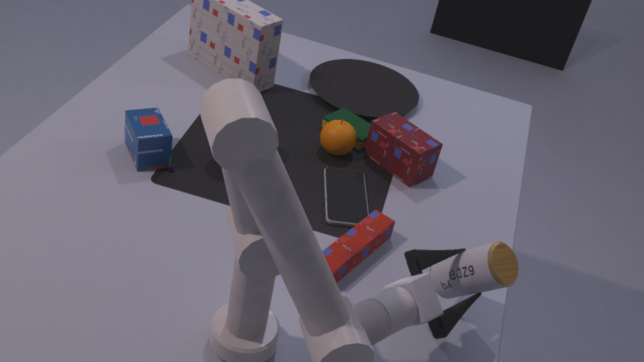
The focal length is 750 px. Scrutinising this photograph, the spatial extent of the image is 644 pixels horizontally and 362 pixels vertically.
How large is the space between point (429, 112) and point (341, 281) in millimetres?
604

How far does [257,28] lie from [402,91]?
0.38 m

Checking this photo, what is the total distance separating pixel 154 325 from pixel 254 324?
15.5 cm

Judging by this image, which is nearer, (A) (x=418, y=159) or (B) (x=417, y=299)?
(B) (x=417, y=299)

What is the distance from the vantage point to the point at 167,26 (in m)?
1.77

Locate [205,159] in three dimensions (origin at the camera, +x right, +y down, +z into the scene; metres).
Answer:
(-0.216, -0.039, 1.380)

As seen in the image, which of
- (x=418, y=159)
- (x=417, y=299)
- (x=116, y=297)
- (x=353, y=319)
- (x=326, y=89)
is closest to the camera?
(x=353, y=319)

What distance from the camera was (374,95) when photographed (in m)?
1.67

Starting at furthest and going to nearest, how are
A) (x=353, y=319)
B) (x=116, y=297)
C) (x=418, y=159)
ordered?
1. (x=418, y=159)
2. (x=116, y=297)
3. (x=353, y=319)

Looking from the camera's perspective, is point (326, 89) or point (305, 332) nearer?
point (305, 332)

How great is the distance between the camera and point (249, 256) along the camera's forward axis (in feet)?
2.95

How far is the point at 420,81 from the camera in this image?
177.0cm

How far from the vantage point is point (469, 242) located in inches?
51.97

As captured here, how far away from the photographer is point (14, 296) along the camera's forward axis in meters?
1.05

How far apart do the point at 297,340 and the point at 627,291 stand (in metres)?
2.00

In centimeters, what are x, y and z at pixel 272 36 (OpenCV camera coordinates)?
(-10.1, -29.7, 154.0)

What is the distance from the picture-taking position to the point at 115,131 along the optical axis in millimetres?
1405

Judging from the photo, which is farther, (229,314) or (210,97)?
(229,314)

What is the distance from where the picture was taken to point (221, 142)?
2.568 ft

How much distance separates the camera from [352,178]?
55.06 inches

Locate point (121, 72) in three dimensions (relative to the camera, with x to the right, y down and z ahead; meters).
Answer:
(-0.423, -0.228, 1.573)

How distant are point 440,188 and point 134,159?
0.57m

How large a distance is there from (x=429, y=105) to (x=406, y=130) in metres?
0.28
